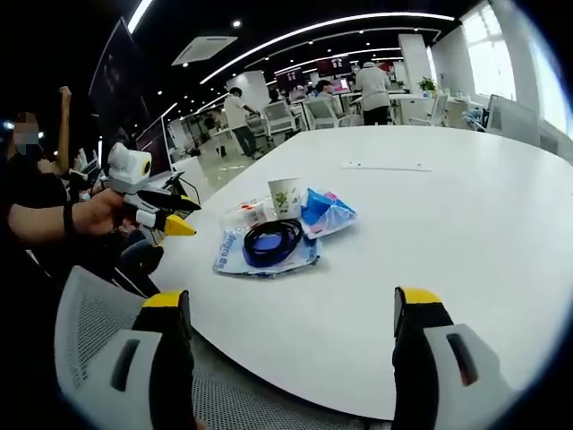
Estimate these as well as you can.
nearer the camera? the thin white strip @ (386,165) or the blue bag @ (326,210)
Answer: the blue bag
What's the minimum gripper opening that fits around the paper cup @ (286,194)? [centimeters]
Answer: ~5.6 cm
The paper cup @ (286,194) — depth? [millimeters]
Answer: ~369 mm
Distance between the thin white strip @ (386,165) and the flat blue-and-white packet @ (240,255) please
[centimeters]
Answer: ~47.5 cm
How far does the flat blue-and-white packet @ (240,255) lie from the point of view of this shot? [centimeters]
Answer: ~35.9 cm
